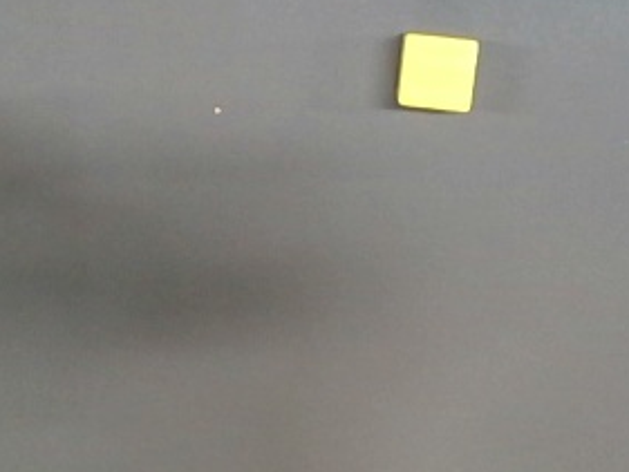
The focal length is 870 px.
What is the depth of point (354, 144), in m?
0.642
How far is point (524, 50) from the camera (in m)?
0.626
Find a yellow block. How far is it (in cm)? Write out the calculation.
Position in the image: (437, 63)
Edge pixels: (402, 69), (473, 77)
Apparent size = sqrt((473 - 402)^2 + (77 - 69)^2) = 71 px
Physical size: about 4.8 cm
Depth = focal length * physical size / apparent size = 870 * 4.8 / 71 = 58.8 cm
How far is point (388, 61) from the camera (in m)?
0.630
